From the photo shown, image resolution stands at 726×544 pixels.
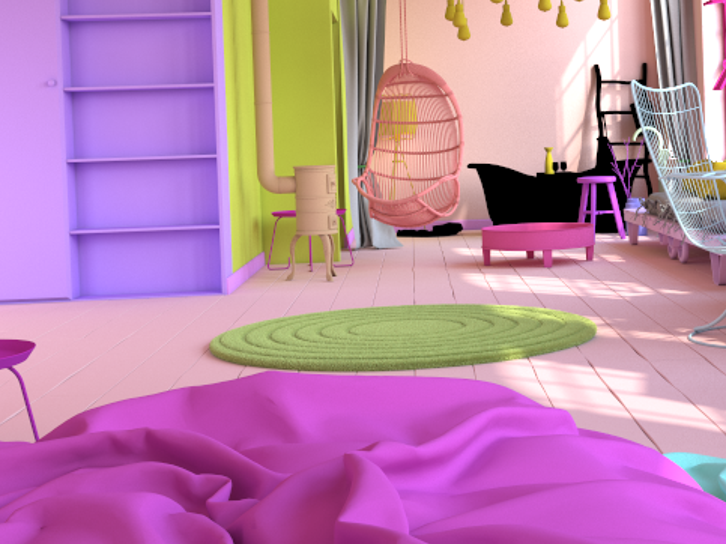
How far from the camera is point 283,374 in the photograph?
2850mm

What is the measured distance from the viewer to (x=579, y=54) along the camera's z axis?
1417 cm

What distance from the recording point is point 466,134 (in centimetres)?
1430

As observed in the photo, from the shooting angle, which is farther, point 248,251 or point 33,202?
point 248,251

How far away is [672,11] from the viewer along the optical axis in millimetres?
12189

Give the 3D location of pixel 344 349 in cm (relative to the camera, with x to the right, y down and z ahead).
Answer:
(-8, 34, 608)

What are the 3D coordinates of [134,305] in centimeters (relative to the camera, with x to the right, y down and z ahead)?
(-143, 20, 869)

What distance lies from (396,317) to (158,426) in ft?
14.2

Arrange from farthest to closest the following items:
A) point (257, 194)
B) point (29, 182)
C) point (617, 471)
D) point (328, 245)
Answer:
point (257, 194)
point (328, 245)
point (29, 182)
point (617, 471)

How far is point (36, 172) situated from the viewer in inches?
354

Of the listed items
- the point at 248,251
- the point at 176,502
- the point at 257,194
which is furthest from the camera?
the point at 257,194

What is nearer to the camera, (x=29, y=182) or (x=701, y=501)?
(x=701, y=501)

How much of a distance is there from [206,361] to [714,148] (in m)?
7.10

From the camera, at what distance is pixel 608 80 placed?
14109 mm

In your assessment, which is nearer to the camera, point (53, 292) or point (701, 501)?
point (701, 501)

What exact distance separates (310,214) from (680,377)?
15.6 feet

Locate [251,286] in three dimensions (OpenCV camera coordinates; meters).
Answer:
(-0.77, 0.09, 9.55)

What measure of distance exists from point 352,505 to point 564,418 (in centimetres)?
102

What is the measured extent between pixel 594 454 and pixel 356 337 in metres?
3.81

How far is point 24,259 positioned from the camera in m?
9.06

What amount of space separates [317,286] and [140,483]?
6.98 m

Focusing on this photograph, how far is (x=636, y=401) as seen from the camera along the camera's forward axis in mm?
4836

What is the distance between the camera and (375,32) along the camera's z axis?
1231 cm
